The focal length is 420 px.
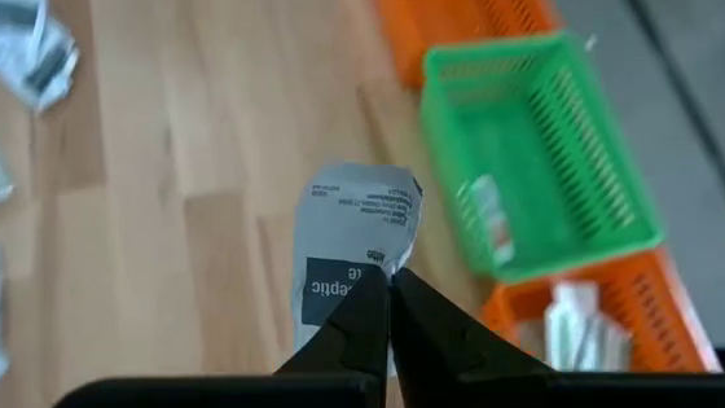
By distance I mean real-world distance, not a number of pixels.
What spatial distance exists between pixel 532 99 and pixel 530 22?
56 mm

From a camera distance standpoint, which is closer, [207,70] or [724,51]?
[207,70]

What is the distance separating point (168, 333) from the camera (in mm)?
244

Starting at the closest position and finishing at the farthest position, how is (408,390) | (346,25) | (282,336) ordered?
1. (408,390)
2. (282,336)
3. (346,25)

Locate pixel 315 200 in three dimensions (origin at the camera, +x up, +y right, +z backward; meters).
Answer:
(0.001, -0.013, -0.115)

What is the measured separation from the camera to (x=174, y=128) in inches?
11.23

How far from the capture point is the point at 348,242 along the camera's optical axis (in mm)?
112

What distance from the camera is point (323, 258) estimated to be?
0.369 feet

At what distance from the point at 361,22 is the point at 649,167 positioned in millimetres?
1445

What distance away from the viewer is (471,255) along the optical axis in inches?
10.85

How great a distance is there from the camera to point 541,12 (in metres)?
0.308

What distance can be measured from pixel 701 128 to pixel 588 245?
1639mm

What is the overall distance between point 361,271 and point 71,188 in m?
0.240

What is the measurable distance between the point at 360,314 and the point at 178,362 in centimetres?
20.7

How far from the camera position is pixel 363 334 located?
6.9 centimetres

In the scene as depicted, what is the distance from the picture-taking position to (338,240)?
0.112m

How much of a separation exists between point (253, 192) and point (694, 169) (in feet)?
5.534

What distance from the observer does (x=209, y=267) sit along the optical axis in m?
0.260

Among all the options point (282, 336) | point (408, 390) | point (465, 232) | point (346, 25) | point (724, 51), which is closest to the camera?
point (408, 390)

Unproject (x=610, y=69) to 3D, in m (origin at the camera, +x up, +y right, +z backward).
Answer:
(0.486, 0.895, -1.540)

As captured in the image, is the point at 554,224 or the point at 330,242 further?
the point at 554,224

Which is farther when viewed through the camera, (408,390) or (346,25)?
(346,25)

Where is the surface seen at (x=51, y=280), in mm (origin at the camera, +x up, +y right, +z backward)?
(-45, -185, -242)
